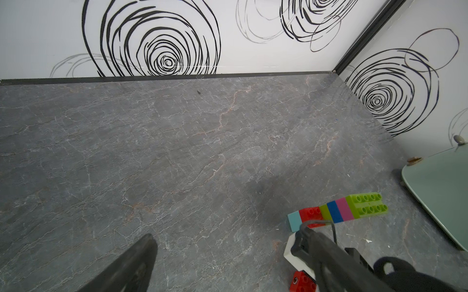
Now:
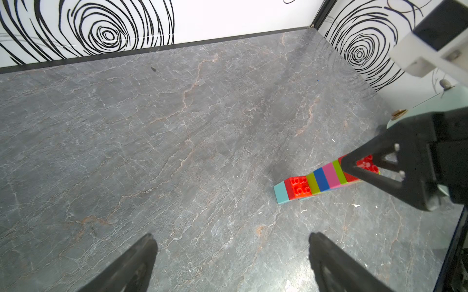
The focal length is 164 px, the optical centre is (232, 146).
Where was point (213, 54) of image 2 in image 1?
[247, 86]
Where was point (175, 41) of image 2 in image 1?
[217, 72]
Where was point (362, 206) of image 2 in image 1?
[374, 243]
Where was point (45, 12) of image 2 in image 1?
[131, 43]
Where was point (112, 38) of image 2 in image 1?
[170, 64]
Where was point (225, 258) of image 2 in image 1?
[244, 264]
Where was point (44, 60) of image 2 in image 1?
[119, 75]
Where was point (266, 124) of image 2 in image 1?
[287, 151]
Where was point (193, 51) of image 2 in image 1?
[231, 82]
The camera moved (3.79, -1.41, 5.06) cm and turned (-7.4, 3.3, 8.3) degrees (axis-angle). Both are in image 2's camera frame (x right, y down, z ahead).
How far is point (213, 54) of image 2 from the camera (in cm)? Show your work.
Match in image 1: (247, 86)
Lens distortion: small, but non-square pixels can throw off triangulation
Depth ≈ 43.8 cm
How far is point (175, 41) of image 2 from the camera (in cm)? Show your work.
Match in image 1: (217, 72)
Lens distortion: small, but non-square pixels can throw off triangulation
Depth ≈ 44.4 cm
